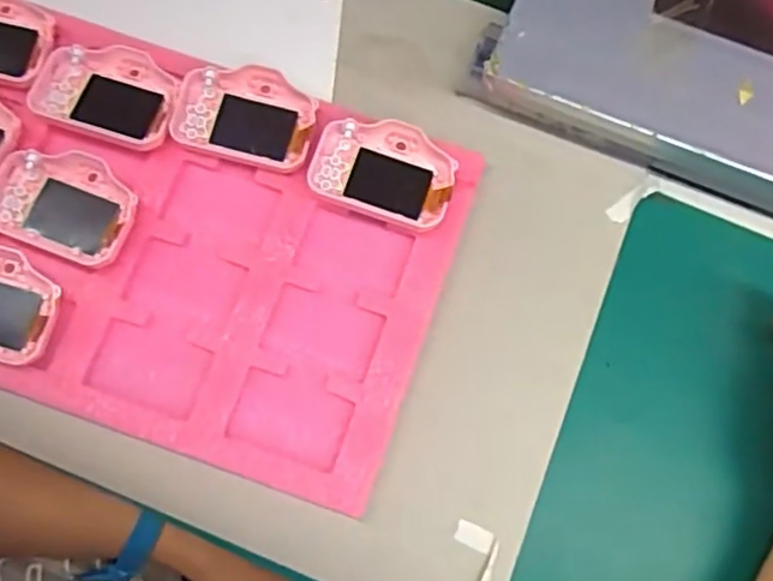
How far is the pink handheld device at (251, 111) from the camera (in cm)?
44.3
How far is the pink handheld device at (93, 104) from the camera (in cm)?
44.0
